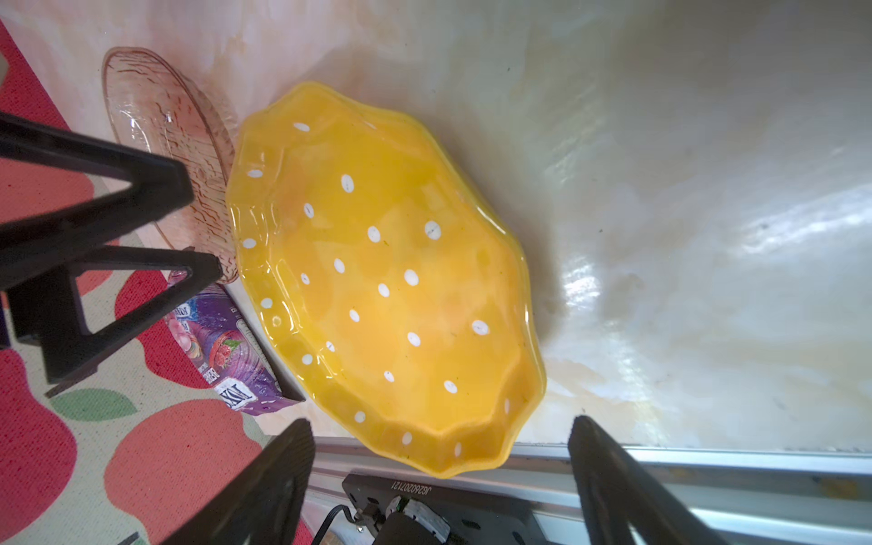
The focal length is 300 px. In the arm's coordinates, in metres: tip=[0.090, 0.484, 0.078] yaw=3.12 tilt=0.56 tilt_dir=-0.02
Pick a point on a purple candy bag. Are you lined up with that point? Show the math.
Purple candy bag: at (226, 349)
Going straight down, the gripper lands at: (497, 338)
Gap right in the picture ≈ -0.234 m
Gap up in the picture ≈ -0.098 m
Picture right, in the arm's axes = (cos(yaw), sin(yaw)) = (cos(3.12), sin(3.12)) = (-1.000, 0.022)
Picture up, in the arm's axes = (-sin(yaw), cos(yaw)) = (-0.022, -1.000)
Move = gap right × picture right + gap up × picture up = -0.234 × (-1.000, 0.022) + (-0.098) × (-0.022, -1.000) = (0.236, 0.093) m
New position = tip + move = (0.090, 0.484) + (0.236, 0.093) = (0.326, 0.577) m
Length of the move = √(0.236² + 0.093²) = 0.254 m
Lined up (within 0.02 m)? 0.254 ≥ 0.02, so no
